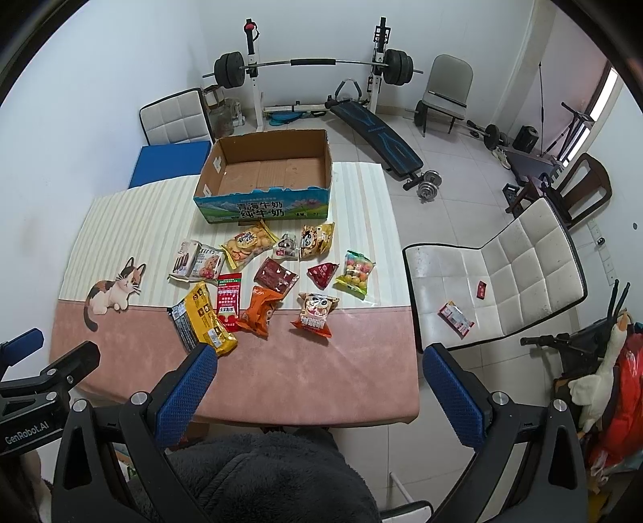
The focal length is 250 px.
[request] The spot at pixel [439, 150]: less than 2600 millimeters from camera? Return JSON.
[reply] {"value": true}
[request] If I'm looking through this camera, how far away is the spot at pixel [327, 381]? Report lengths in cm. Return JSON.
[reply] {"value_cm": 46.1}
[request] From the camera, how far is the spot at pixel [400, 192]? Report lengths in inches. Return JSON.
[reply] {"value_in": 62.0}
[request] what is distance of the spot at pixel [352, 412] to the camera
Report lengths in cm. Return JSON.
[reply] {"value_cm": 43.2}
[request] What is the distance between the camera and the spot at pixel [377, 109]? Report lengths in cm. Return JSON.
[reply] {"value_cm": 200.4}
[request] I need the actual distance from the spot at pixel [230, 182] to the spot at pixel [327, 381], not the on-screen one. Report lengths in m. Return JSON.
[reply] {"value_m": 0.601}
